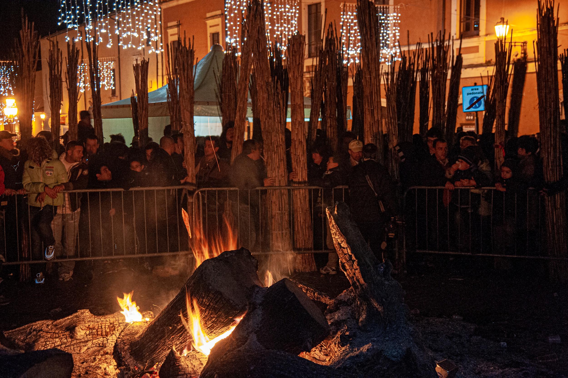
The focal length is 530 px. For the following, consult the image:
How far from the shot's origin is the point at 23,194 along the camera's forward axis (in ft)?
22.3

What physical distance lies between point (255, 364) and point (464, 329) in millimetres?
2679

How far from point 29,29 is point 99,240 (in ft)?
11.6

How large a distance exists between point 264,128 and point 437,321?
10.6 ft

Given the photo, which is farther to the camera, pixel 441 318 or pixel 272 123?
pixel 272 123

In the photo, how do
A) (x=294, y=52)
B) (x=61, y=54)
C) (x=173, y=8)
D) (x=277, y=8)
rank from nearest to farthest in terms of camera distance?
(x=294, y=52) < (x=61, y=54) < (x=277, y=8) < (x=173, y=8)

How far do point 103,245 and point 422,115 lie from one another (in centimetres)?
653

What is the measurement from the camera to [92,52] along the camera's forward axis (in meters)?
9.90

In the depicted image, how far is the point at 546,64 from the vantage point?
6293mm

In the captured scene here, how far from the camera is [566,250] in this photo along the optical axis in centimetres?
642

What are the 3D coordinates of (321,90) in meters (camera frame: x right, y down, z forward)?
(0.62, -1.62, 8.69)

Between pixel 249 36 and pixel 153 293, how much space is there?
3.46 metres

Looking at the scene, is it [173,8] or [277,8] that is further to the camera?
[173,8]

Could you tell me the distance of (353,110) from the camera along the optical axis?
34.8 feet

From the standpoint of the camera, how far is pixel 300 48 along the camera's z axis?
21.5ft

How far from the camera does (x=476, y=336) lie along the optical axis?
4.74 m

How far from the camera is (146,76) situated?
10547 millimetres

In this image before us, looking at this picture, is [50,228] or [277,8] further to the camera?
[277,8]

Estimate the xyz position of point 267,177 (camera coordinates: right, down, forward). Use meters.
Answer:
(-0.21, -0.14, 6.90)

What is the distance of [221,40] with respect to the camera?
85.3ft

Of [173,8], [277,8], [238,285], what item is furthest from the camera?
[173,8]

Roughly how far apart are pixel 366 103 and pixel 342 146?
168 cm

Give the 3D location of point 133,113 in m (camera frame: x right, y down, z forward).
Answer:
(-3.38, -1.69, 11.83)
